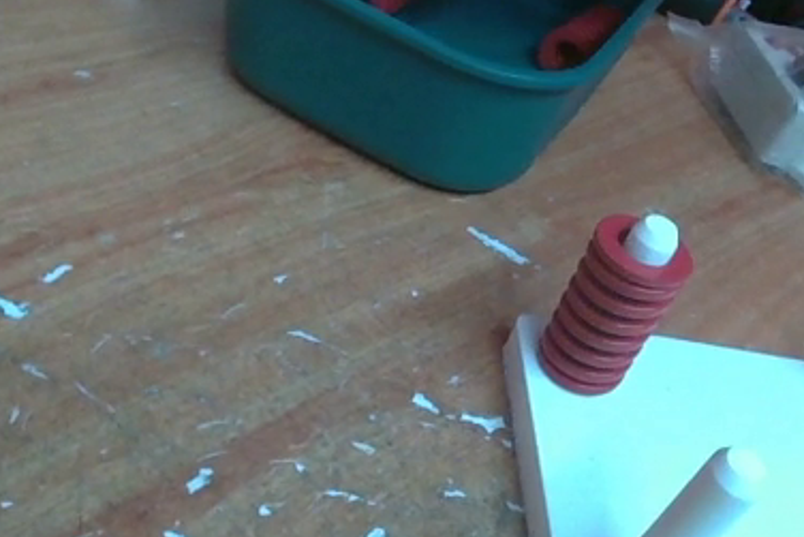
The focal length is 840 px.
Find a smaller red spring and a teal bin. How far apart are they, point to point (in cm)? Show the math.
Smaller red spring: pixel (612, 304), depth ≈ 24.0 cm
Teal bin: pixel (433, 88), depth ≈ 30.1 cm
Offset across the image ≈ 9.6 cm
Depth offset = 30.1 - 24.0 = 6.1 cm
Total distance = √(offset across the image² + depth offset²) = √(9.6² + 6.1²) = 11.4 cm
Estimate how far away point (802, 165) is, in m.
0.433
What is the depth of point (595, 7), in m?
0.441
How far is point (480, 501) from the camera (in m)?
0.243
